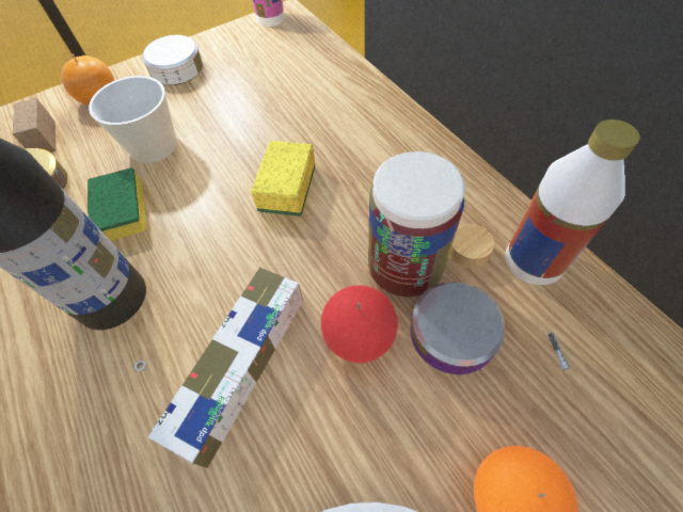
Is it the case that the jar at pixel (413, 221) is closer to the camera than the cup at pixel (132, 104)? Write 1 for yes and 0 for no.
=> 1
Is it the case that the can at pixel (173, 60) is closer to the camera than the box at pixel (228, 369)? Write 1 for yes and 0 for no.
=> 0
Is it the case that the spot at (617, 499) is closer to the camera than the spot at (185, 29)? Write 1 for yes and 0 for no.
=> 1
Is it the case that the spot at (236, 314) is closer to the camera than the spot at (588, 185)? Write 1 for yes and 0 for no.
=> 0
Is it the case that the spot at (286, 314) is closer to the camera than the spot at (459, 510)? Write 1 for yes and 0 for no.
=> 0
